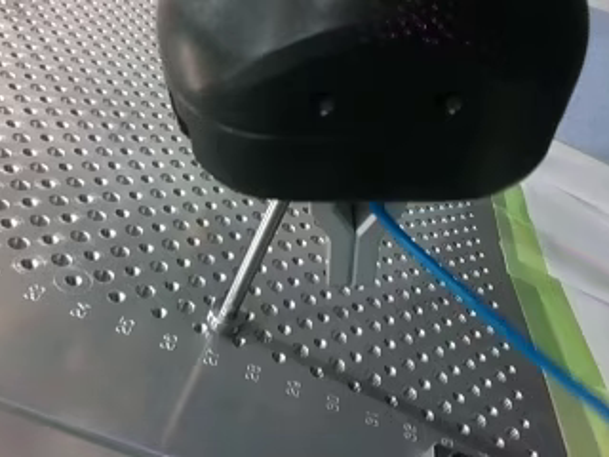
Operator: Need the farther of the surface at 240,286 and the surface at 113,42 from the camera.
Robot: The surface at 113,42
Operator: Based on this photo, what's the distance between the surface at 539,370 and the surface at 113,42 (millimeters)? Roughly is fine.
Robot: 401 mm
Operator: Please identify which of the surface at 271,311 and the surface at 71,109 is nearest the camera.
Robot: The surface at 271,311
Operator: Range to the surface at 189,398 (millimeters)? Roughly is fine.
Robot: 235 mm
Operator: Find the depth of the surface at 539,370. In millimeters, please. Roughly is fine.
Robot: 353 mm
